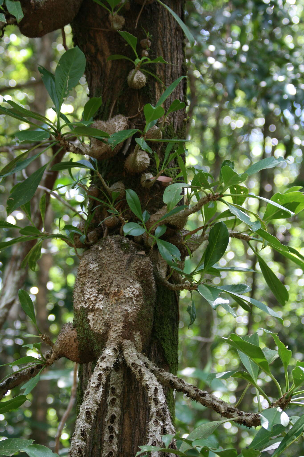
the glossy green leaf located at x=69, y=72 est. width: 4.1 cm
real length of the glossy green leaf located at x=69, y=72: 9.5 cm
